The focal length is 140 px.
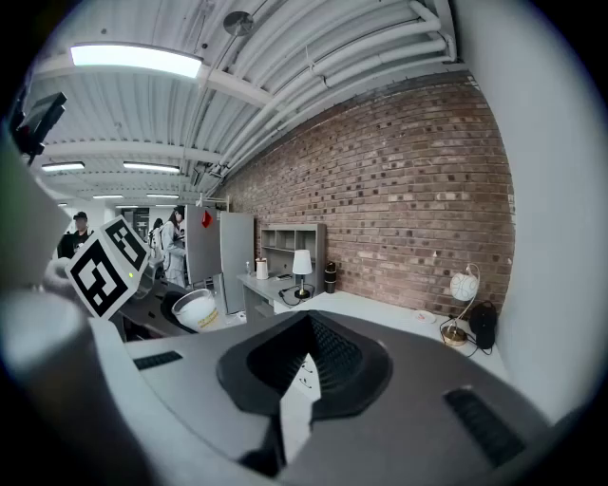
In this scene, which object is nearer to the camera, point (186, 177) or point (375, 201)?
point (375, 201)

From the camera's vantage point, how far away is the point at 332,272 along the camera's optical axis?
1.12 metres

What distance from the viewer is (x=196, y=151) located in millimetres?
2111

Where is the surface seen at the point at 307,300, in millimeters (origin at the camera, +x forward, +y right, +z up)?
(1050, -5, -453)

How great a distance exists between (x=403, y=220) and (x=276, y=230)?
1.16 metres

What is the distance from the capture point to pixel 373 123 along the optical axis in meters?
0.90

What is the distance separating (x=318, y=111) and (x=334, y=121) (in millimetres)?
292

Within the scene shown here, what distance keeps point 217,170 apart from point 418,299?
3580 millimetres

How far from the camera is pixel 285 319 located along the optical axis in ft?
0.30

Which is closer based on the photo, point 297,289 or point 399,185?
point 399,185

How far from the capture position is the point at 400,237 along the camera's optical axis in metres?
0.86

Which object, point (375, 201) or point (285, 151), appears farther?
point (285, 151)

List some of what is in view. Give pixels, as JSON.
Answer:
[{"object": "cup", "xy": [197, 309]}]

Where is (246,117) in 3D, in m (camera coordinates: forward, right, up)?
(1.576, -0.873, 1.763)

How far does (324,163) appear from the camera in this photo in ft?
4.10

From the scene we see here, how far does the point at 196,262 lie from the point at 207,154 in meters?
2.31

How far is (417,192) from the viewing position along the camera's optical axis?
77.0 centimetres

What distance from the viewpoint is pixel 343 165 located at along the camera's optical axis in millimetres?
1121
